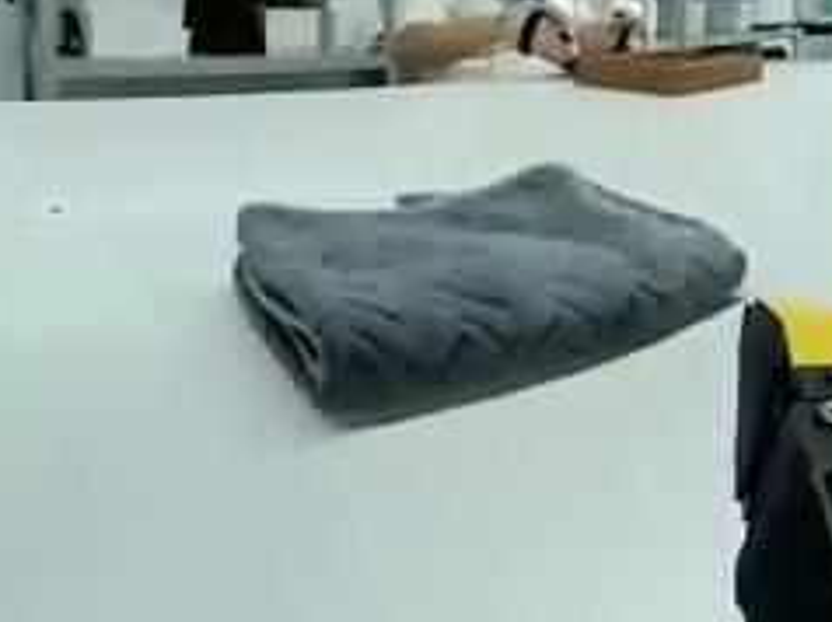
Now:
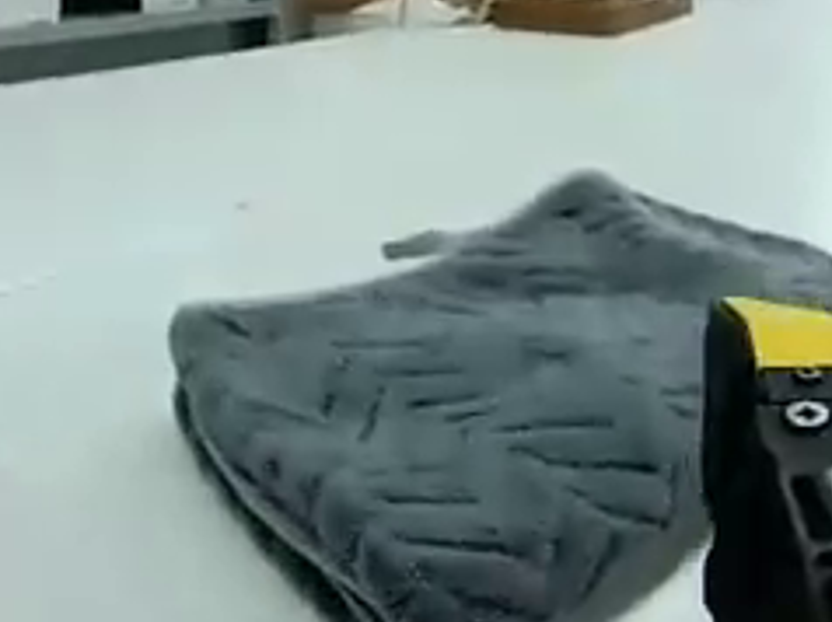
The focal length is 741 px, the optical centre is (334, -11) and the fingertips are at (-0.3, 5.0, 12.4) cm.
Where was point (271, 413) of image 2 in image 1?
[291, 255]
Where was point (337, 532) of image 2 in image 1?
[313, 314]
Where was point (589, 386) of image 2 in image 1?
[494, 267]
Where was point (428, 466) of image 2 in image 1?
[380, 290]
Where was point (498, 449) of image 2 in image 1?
[421, 284]
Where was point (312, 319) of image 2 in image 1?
[333, 222]
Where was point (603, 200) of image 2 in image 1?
[557, 180]
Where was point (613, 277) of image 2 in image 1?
[545, 225]
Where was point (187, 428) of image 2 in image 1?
[237, 279]
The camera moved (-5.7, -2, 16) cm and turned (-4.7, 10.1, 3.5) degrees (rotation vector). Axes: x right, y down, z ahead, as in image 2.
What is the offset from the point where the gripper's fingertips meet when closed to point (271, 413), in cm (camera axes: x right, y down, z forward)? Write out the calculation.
In image 1: (291, 255)
Lens distortion: too large to triangulate
Estimated depth ~ 20.1 cm
Right of the camera ~ -1.9 cm
Down from the camera ~ 13.0 cm
From the fingertips = (right, down, depth) - fingertips = (-1.9, 13.0, 20.1) - (-0.3, 5.0, 12.4) = (-1.6, 8.0, 7.7) cm
Would the fingertips close on that exact spot? no
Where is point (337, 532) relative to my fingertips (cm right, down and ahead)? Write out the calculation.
In image 1: (313, 314)
Lens distortion: too large to triangulate
Estimated depth ~ 14.5 cm
Right of the camera ~ 0.1 cm
Down from the camera ~ 13.2 cm
From the fingertips = (right, down, depth) - fingertips = (0.1, 13.2, 14.5) - (-0.3, 5.0, 12.4) = (0.4, 8.2, 2.1) cm
Would the fingertips close on that exact spot? no
